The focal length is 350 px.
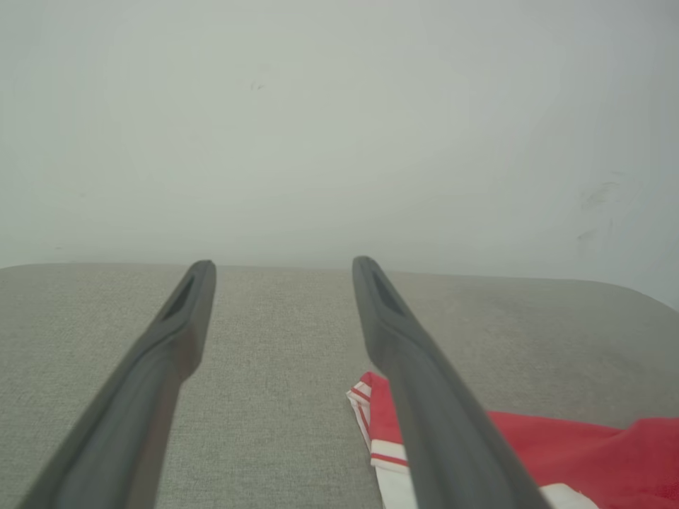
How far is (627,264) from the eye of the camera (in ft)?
2.974

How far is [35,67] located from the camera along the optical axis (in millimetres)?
481

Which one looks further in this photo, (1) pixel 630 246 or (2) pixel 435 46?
(1) pixel 630 246

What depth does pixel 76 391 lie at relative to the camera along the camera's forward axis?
0.277 meters

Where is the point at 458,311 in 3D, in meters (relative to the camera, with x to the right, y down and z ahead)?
(0.155, 0.074, 0.479)

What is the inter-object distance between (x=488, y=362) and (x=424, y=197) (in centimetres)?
39.5

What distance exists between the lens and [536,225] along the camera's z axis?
2.619ft

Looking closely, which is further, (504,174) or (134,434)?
(504,174)

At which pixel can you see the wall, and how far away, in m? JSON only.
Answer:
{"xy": [303, 126], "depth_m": 0.606}

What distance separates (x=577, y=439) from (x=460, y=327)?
0.156m

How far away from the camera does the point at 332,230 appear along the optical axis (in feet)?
2.320

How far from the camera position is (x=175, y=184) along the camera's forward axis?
60.8cm

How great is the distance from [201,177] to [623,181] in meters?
0.881

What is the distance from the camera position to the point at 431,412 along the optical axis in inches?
2.57

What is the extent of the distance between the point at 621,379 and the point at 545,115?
497 mm

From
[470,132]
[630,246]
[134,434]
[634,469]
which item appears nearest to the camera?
[134,434]

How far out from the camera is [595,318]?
521 millimetres

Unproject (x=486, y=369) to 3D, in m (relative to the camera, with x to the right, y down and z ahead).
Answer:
(0.152, 0.120, 0.382)
